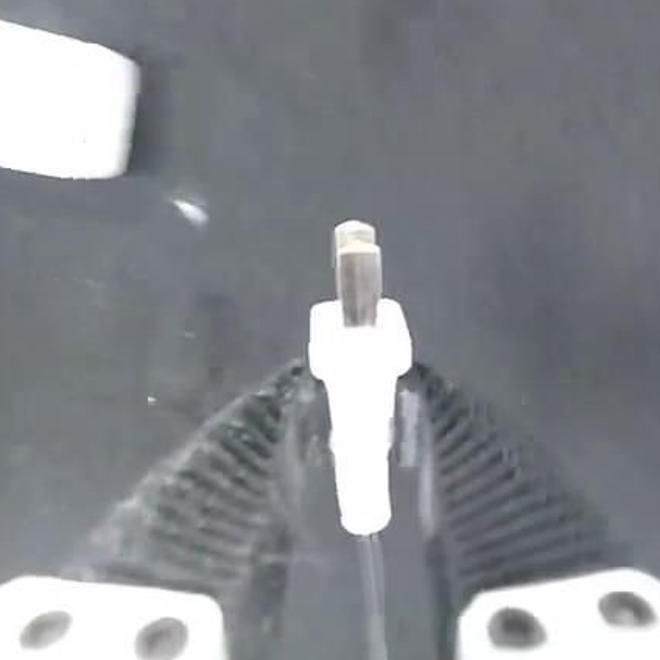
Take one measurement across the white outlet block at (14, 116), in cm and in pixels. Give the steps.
True size: about 3.1 cm
Opposite edges: (5, 169), (31, 28)
Apparent size = sqrt((31 - 5)^2 + (169 - 28)^2) = 143 px
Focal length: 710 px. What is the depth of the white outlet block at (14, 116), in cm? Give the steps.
Depth = focal length * true size / apparent size = 710 * 3.1 / 143 = 15.4 cm
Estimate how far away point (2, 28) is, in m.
0.15
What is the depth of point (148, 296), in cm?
18.4
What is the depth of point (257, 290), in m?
0.19
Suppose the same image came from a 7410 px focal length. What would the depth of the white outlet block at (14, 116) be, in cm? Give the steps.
Depth = focal length * true size / apparent size = 7410 * 3.1 / 143 = 160.6 cm
